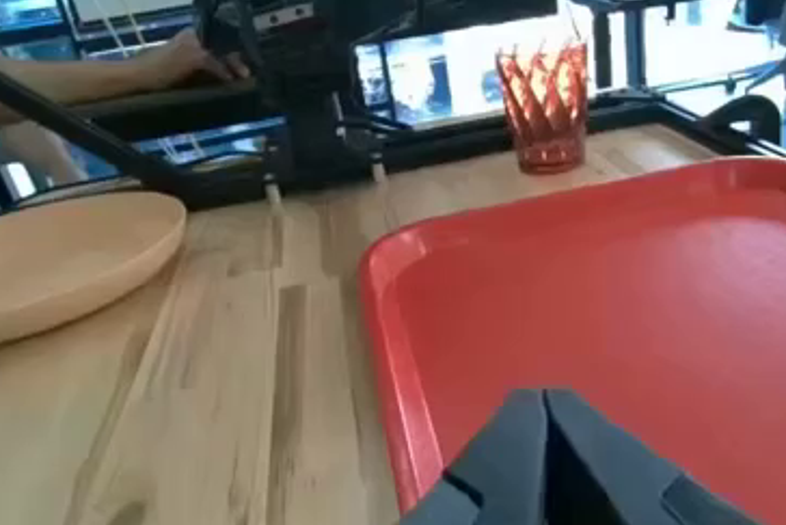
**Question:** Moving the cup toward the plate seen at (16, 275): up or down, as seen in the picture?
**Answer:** down

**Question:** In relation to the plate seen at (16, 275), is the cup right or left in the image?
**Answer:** right

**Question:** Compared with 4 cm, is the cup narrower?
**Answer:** no

